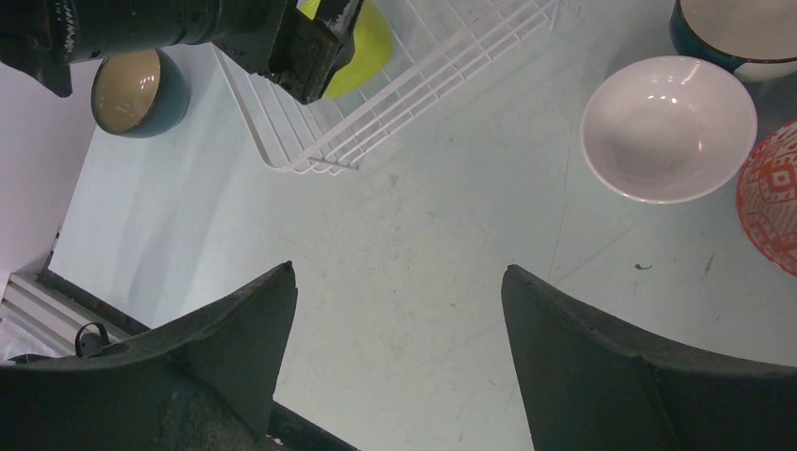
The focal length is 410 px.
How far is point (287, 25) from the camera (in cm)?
23.8
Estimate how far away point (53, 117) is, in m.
0.620
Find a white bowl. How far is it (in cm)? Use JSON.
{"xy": [671, 119], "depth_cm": 33.2}
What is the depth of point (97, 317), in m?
0.561
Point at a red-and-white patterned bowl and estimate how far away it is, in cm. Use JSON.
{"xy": [768, 178], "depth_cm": 26.3}
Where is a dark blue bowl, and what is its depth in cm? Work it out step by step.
Location: (139, 89)
Endpoints: (91, 103), (187, 87)
Apparent span = sqrt((187 - 91)**2 + (103 - 87)**2) = 97 px
Physical span ~ 12.3 cm
Depth = focal length * physical span / apparent span = 410 * 12.3 / 97 = 52.0 cm
